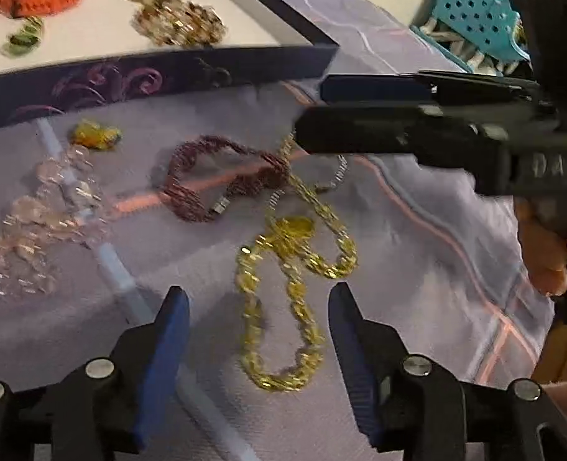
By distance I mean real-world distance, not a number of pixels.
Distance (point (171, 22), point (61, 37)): 7.9 centimeters
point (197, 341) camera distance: 13.0 centimeters
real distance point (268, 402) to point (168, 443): 3.8 centimeters
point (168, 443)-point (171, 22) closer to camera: point (168, 443)
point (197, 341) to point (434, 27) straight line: 99.2 centimeters
